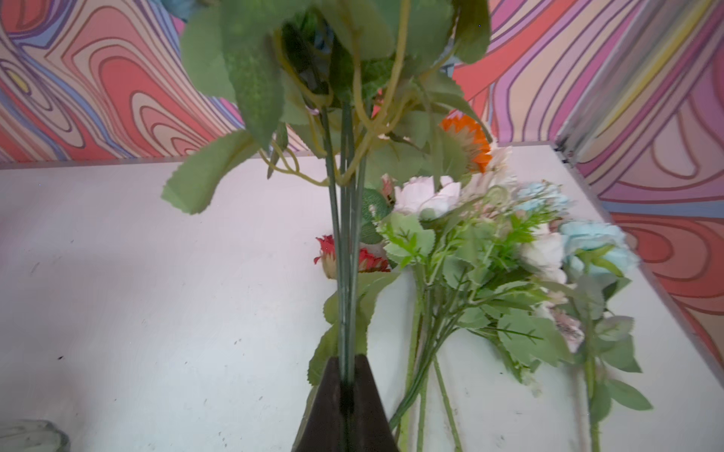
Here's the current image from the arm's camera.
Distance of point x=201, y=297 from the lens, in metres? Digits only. 0.322
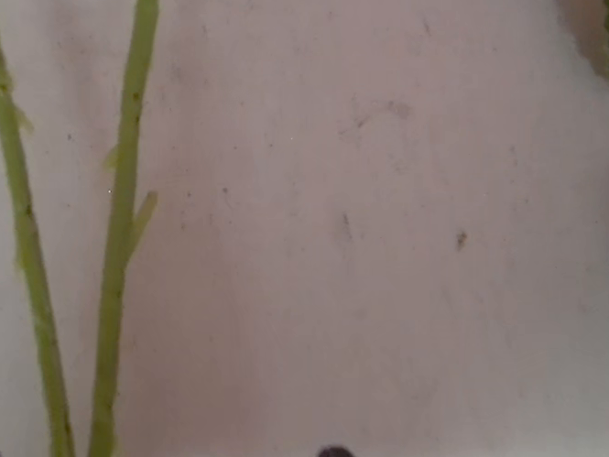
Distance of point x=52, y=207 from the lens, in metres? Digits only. 0.125
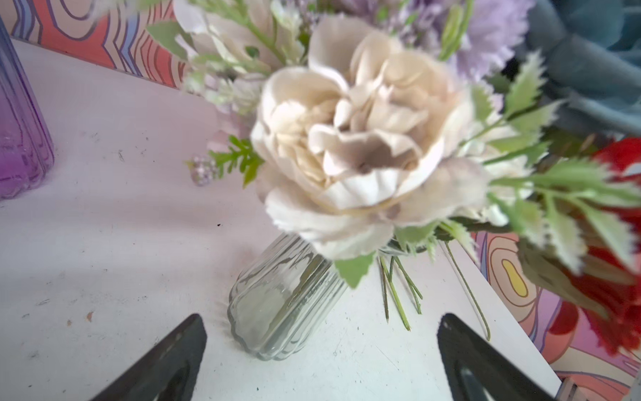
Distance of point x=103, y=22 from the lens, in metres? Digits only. 0.401
